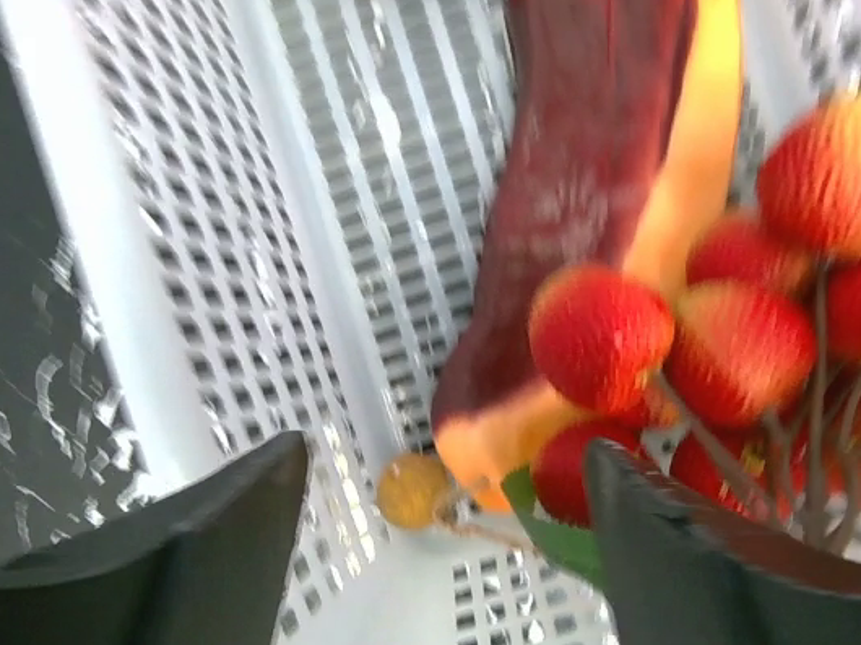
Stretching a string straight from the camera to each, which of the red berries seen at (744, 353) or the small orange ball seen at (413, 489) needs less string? The red berries
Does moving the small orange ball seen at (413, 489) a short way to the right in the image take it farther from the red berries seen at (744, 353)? No
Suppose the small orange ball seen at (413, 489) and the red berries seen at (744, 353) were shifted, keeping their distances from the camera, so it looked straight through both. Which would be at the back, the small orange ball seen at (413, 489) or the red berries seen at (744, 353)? The small orange ball
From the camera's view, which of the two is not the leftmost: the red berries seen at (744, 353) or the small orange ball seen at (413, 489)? The red berries
